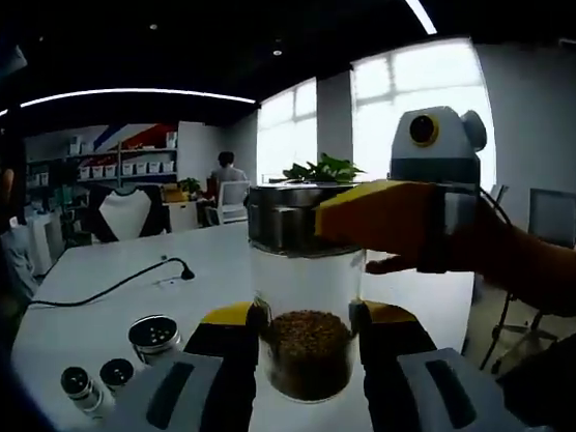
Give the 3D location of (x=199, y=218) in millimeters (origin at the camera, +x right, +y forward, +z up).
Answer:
(-1266, 2933, -36)

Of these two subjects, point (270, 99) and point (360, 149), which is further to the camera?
point (270, 99)

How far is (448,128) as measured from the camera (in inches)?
4.61

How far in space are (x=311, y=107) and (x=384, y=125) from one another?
1.331 m

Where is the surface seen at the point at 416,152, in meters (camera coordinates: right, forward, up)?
(0.099, 0.143, 0.049)

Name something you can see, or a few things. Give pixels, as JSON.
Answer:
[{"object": "white table", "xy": [107, 309]}]

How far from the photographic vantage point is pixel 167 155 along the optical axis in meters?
4.353

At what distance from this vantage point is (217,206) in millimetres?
2652

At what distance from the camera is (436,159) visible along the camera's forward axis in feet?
0.423

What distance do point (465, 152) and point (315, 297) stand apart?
0.459 ft

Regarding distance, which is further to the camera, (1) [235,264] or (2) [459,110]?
(2) [459,110]

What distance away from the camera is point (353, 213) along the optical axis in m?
0.059

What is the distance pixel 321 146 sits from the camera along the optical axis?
9.836 feet

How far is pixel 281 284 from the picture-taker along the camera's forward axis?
0.082 metres

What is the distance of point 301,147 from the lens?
3.395 metres

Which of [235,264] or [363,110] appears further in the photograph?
[363,110]

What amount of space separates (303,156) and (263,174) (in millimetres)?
1135

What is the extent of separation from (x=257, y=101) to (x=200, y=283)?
4275 millimetres
